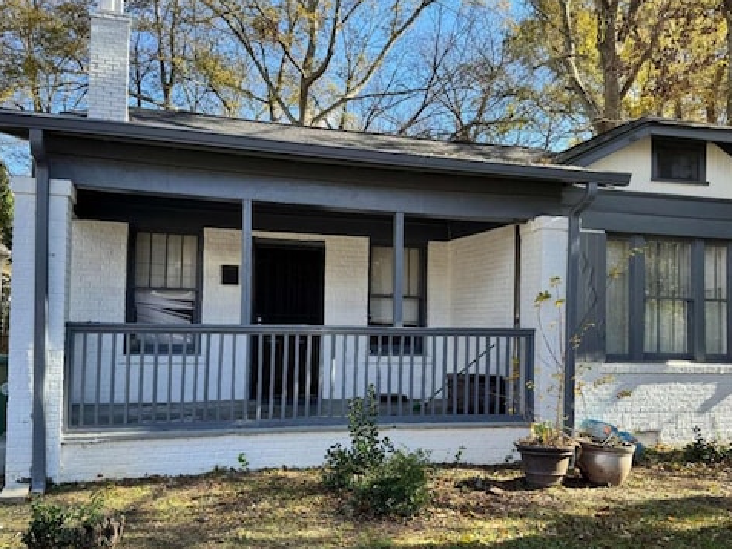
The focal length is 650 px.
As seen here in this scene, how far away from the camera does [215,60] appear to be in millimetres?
20470

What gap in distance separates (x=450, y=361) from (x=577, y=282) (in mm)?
2192

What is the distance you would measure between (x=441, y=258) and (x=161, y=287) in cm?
403

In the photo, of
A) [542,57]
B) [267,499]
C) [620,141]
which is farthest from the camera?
[542,57]

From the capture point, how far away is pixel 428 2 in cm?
1969

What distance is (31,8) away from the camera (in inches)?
783

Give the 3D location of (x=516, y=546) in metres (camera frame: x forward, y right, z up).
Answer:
(4.55, 1.06, -1.93)

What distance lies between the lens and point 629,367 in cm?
793

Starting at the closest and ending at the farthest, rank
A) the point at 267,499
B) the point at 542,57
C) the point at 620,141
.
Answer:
the point at 267,499, the point at 620,141, the point at 542,57

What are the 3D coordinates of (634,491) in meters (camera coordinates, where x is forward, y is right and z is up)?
(6.18, 2.55, -2.07)

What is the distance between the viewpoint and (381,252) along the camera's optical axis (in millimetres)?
9524

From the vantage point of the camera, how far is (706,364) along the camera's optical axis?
27.1 ft

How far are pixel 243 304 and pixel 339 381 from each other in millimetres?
2984

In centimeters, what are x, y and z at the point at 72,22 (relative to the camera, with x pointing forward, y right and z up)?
(2012, -907, 779)

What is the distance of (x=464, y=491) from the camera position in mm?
5945

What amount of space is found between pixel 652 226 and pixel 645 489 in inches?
134

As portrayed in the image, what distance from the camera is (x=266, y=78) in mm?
20399

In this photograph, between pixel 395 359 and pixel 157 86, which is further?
pixel 157 86

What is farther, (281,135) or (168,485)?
(281,135)

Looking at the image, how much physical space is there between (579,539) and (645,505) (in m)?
1.29

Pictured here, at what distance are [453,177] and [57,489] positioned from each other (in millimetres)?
4943

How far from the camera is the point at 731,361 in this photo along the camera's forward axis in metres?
8.37
